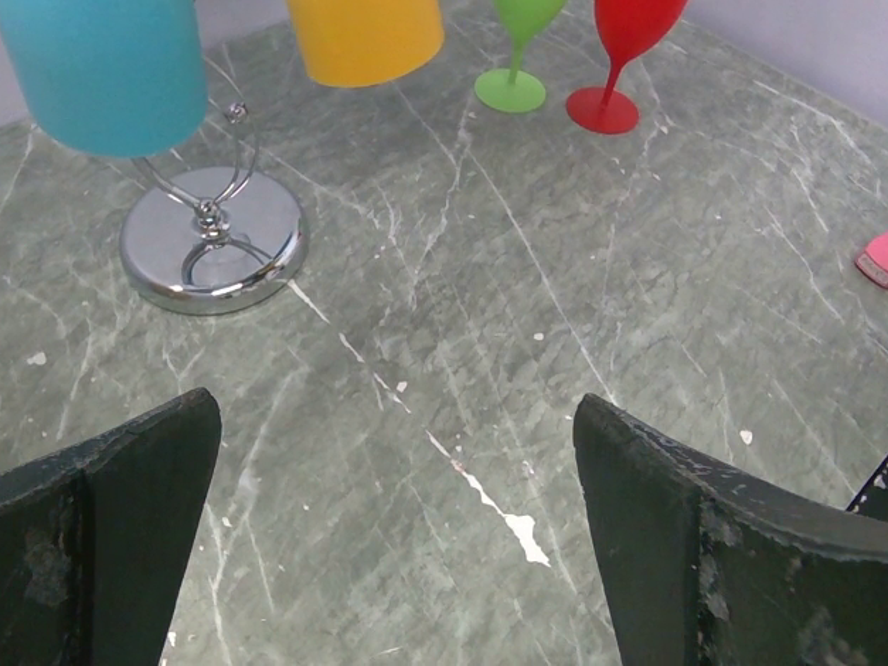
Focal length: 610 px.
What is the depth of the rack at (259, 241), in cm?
48.7
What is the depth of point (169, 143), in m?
0.289
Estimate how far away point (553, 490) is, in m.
0.395
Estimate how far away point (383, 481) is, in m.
0.394
